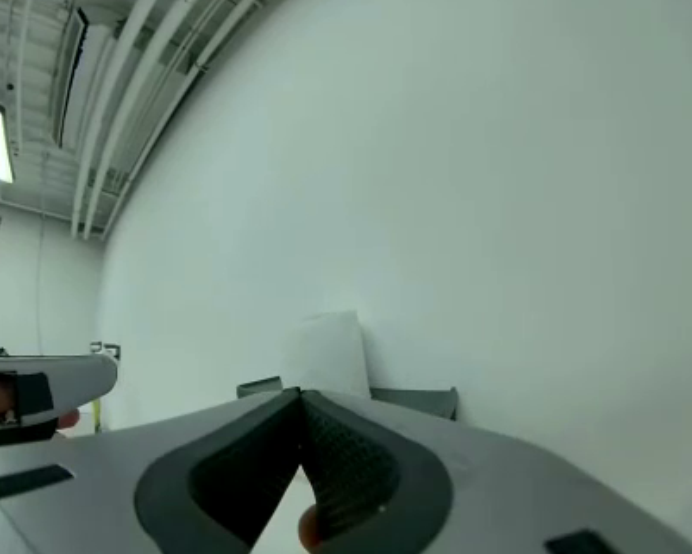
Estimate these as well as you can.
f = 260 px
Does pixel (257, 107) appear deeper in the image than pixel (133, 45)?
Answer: no
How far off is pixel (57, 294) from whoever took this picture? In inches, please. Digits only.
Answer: 93.4
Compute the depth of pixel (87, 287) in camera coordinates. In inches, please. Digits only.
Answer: 107.5
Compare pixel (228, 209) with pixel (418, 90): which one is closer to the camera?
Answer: pixel (418, 90)
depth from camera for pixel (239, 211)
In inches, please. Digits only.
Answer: 25.0
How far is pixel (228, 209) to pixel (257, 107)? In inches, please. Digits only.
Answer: 13.7
